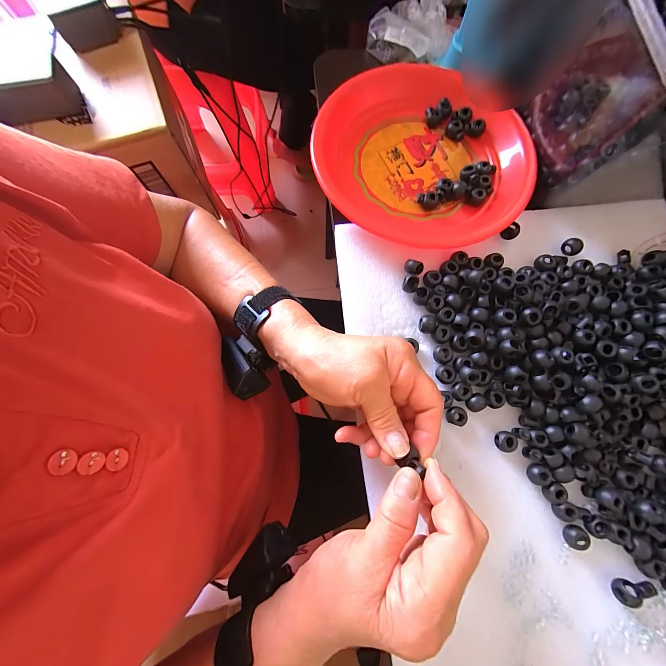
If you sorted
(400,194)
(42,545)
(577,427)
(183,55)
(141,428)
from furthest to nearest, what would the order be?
1. (183,55)
2. (400,194)
3. (577,427)
4. (141,428)
5. (42,545)

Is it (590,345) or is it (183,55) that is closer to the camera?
(590,345)

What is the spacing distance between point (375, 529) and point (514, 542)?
0.510 ft

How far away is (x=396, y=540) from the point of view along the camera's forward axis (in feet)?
0.544

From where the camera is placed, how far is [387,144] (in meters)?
0.316

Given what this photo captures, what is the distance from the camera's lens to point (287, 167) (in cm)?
110.0

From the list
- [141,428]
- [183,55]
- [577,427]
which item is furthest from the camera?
[183,55]

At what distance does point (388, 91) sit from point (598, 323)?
332 millimetres

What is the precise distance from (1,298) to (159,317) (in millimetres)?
76

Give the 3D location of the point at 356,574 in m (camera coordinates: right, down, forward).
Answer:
(0.013, 0.132, 0.155)

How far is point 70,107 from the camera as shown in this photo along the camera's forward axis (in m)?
0.404

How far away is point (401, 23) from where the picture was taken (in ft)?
1.094

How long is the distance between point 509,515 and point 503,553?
3.0cm

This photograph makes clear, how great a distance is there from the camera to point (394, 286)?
28.2 cm

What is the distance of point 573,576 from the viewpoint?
0.234m

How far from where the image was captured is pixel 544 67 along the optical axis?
340 mm

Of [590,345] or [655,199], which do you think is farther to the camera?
[655,199]

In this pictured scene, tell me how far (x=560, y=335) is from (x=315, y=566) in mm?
278

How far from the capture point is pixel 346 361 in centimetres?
20.0

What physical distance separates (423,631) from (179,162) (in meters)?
0.609

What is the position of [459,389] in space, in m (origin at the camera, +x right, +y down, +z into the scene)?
(0.115, 0.052, 0.257)

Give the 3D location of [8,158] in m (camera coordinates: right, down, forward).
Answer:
(-0.193, -0.104, 0.168)
